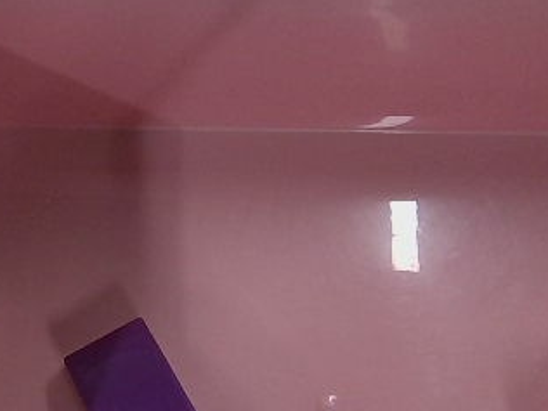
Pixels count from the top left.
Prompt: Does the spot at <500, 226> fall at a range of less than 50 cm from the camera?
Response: yes

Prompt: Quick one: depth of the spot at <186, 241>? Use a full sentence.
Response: Relative to the camera, the spot at <186, 241> sits at a depth of 31.0 cm.

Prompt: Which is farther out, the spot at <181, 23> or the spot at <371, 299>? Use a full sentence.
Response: Between the spot at <181, 23> and the spot at <371, 299>, the greater distance from the camera belongs to the spot at <371, 299>.

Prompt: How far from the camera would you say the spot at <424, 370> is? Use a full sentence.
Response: In this image, the depth of the spot at <424, 370> is roughly 31.1 cm.

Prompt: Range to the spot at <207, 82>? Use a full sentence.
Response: Measured from the camera, the spot at <207, 82> is 28.8 cm away.

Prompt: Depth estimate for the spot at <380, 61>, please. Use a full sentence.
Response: Looking through the camera, the spot at <380, 61> is about 28.2 cm away.

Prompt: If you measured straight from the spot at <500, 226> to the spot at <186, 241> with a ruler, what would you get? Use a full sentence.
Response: As the crow flies, the spot at <500, 226> to the spot at <186, 241> is 12.4 cm.

